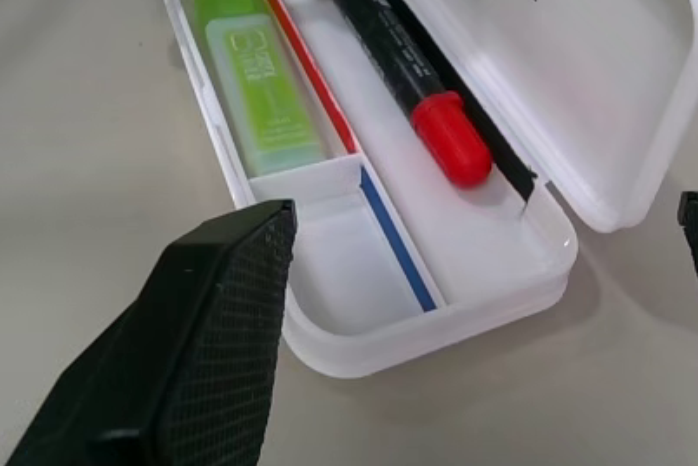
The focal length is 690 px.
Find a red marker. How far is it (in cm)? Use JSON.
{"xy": [434, 108], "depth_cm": 22.9}
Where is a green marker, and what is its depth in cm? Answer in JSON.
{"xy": [273, 129], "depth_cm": 21.9}
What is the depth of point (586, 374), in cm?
19.1
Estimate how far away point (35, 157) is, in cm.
21.8
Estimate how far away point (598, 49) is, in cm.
18.1
